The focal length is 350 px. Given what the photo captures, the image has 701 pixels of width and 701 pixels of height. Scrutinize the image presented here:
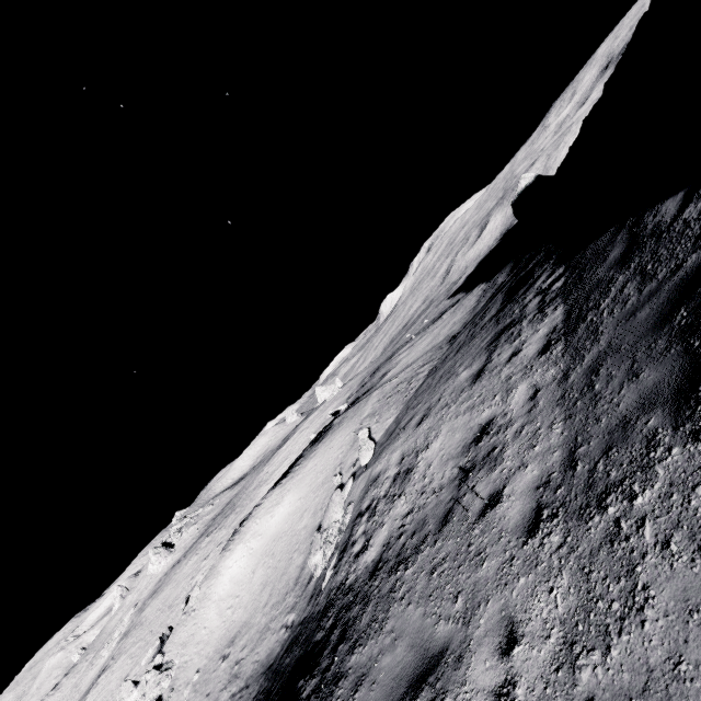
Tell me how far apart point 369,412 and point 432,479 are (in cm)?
889

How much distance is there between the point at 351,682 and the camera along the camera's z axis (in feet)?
17.4

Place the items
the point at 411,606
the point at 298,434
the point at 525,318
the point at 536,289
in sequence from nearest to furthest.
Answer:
the point at 411,606 → the point at 525,318 → the point at 536,289 → the point at 298,434

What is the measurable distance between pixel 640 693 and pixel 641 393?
2827mm

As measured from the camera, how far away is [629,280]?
5.88 meters

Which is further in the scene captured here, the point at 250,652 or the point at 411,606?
the point at 250,652

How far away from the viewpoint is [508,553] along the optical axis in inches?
174

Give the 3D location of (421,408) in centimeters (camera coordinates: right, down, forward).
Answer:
(226, 184, 1123)

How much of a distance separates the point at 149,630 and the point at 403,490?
36222 millimetres

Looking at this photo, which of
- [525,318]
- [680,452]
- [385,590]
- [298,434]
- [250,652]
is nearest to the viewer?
[680,452]

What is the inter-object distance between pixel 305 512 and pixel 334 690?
30.9 ft

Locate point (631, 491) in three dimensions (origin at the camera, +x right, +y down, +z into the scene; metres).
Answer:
(2.75, 1.38, 3.43)

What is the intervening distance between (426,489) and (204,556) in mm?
33579

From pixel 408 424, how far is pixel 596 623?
8.03 metres

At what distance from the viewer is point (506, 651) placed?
3541 millimetres

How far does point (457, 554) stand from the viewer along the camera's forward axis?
5.28 meters

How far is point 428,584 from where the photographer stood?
17.6 ft

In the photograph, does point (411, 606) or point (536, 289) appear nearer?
point (411, 606)

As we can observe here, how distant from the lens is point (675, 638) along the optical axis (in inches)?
97.3

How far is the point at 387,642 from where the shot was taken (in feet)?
17.2

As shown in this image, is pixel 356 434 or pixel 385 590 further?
pixel 356 434

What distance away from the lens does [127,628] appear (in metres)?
39.1

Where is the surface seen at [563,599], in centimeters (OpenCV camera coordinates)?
(209, 244, 343)
